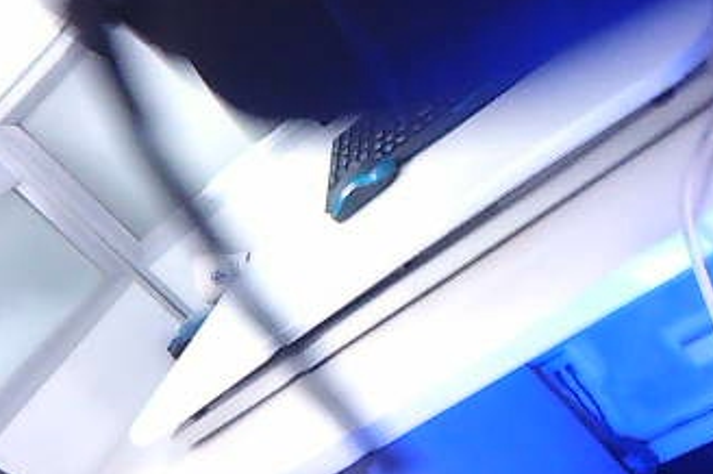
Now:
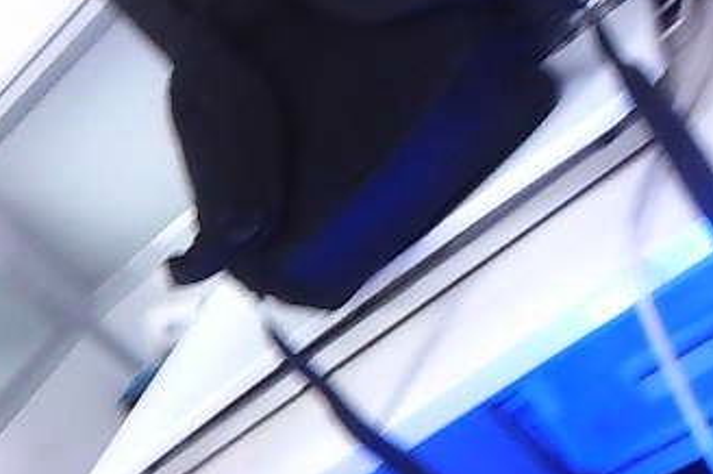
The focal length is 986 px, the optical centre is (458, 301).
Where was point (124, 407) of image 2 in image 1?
[173, 354]
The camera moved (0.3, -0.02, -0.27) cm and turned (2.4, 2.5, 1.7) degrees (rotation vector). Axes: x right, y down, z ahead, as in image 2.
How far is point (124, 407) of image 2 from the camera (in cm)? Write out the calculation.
Match in image 1: (173, 354)
Lens distortion: small
Without the rotation = (173, 354) rotated by (-2.4, -2.5, -1.7) degrees = (127, 406)
Parallax in x = 127 - 124 = 3 px, too small to triangulate
Depth by eye ~ 144.6 cm
